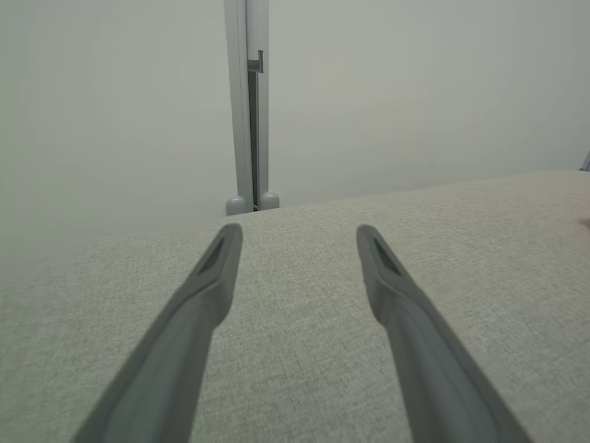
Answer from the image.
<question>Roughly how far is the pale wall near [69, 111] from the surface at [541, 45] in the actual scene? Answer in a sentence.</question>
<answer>distance from the pale wall near [69, 111] to the surface at [541, 45] is roughly 0.952 meters</answer>
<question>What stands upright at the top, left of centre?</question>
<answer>It's a light grey, metal-looking frame or post with a small latch-like part.</answer>
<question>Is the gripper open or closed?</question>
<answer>It's open.</answer>
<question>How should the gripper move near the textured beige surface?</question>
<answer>Gently, without scraping it.</answer>
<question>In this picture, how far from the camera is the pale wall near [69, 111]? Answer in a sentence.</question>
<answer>Seen from the camera, the pale wall near [69, 111] lies at a depth of 0.447 meters.</answer>
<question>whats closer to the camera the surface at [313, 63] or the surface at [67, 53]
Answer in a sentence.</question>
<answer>Between the surface at [313, 63] and the surface at [67, 53], the lens is nearest to the surface at [67, 53].</answer>
